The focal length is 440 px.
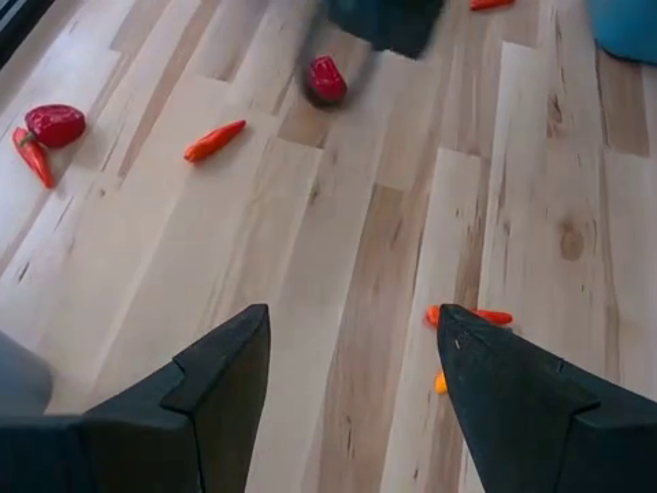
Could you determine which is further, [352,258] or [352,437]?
[352,258]

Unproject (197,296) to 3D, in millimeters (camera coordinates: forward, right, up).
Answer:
(290, -86, -33)

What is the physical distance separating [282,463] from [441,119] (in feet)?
0.942

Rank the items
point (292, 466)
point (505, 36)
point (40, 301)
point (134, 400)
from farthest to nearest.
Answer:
1. point (505, 36)
2. point (40, 301)
3. point (292, 466)
4. point (134, 400)

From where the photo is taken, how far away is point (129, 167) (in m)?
0.327

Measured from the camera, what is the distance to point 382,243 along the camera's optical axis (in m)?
0.319

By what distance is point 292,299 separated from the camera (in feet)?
0.968

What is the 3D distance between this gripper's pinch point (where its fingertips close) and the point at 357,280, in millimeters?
196

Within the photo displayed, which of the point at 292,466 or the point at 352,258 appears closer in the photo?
the point at 292,466

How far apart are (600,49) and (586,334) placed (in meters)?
0.291

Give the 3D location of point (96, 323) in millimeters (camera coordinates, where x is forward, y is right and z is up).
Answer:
(276, -147, -49)

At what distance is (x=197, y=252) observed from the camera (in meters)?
0.303

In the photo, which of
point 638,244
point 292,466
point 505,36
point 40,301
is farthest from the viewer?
point 505,36

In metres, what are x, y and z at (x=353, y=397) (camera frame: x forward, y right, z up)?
(0.271, 0.015, -0.093)

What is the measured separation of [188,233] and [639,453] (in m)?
0.293

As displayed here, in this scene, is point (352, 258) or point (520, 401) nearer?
point (520, 401)

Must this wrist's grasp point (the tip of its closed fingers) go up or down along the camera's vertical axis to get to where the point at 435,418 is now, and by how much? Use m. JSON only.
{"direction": "down", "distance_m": 0.085}

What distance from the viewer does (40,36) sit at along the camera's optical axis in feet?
1.232

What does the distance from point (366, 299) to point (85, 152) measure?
23.6cm

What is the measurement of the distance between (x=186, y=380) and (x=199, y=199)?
0.888 feet

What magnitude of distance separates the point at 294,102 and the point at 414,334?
21.1 centimetres

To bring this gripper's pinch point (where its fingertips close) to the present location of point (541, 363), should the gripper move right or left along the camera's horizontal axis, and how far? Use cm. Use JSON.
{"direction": "right", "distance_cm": 2.8}

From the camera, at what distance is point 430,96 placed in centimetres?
38.4

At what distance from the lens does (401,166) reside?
349mm

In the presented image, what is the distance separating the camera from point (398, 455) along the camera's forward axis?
260mm

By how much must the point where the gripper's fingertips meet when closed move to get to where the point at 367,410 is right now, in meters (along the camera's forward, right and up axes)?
(0.159, 0.016, -0.079)

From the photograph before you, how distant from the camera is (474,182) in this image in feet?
1.143
